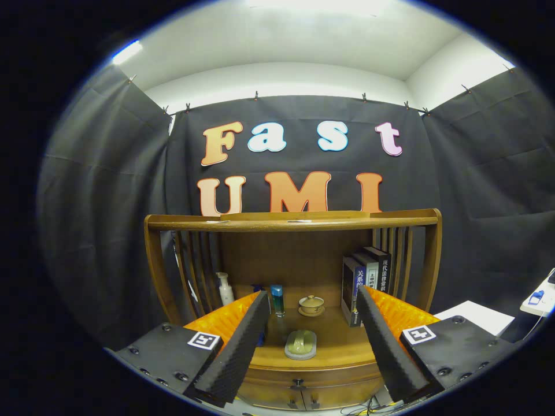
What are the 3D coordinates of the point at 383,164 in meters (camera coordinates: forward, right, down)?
(1.005, 0.634, -0.315)

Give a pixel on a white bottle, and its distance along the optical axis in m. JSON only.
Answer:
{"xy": [225, 289], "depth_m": 0.533}

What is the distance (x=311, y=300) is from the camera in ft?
1.720

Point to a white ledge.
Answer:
[542, 300]

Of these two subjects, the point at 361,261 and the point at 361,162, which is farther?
the point at 361,162

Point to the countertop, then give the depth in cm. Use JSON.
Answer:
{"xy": [333, 346], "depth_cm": 33.7}

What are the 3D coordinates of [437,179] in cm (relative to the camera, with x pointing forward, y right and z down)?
(94.9, 109.0, -25.0)

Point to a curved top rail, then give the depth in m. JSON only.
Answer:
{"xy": [293, 223], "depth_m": 0.279}

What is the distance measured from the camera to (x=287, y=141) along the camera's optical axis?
3.438 ft

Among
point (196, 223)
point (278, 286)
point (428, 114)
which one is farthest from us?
point (428, 114)

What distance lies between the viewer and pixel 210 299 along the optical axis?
1.573ft

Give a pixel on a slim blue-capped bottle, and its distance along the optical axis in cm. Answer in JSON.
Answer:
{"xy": [277, 300], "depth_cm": 52.3}

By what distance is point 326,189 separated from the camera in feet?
3.288

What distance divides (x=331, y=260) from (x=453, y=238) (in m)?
0.899

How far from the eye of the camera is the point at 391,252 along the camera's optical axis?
0.407 meters

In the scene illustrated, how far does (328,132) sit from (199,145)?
0.811 m

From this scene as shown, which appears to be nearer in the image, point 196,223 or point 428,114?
point 196,223

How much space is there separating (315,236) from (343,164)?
2.056 feet

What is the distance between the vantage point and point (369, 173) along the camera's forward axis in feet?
3.295

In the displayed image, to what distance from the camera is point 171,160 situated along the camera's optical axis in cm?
103.5

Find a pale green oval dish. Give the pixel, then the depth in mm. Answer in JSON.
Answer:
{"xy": [300, 345], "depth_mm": 319}

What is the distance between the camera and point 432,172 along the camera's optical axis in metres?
0.968

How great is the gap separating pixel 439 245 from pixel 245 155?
1.030 meters
